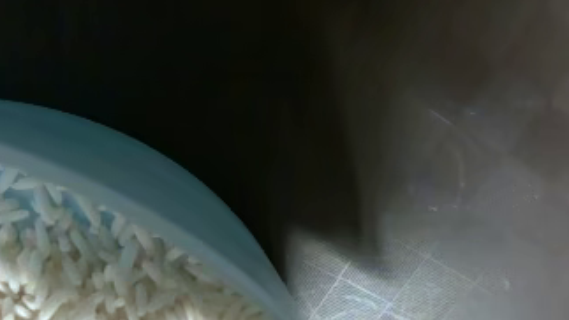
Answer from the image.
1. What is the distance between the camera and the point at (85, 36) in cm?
9.3 cm
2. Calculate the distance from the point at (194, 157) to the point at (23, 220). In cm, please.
2.8 cm
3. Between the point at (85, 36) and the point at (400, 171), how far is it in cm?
5.6 cm
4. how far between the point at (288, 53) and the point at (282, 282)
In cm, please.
4.0 cm
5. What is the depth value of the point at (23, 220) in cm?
9.5 cm
